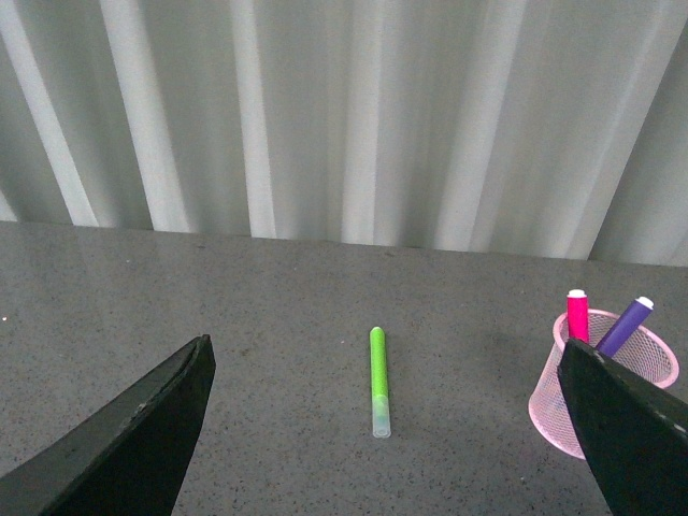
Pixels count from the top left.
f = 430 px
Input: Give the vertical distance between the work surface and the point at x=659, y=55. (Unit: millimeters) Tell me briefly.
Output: Its height is 286 millimetres.
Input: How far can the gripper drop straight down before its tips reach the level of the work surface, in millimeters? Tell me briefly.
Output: The tips are 254 millimetres up.
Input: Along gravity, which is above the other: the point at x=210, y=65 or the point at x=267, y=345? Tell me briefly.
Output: The point at x=210, y=65 is higher.
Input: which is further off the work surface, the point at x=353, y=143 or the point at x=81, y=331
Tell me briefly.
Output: It's the point at x=353, y=143.
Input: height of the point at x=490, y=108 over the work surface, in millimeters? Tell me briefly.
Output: Its height is 217 millimetres.
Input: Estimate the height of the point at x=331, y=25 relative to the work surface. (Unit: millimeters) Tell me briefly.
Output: Its height is 300 millimetres.
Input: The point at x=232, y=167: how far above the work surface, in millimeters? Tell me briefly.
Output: Its height is 101 millimetres.
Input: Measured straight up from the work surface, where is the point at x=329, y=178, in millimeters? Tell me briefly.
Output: It's 90 millimetres up.
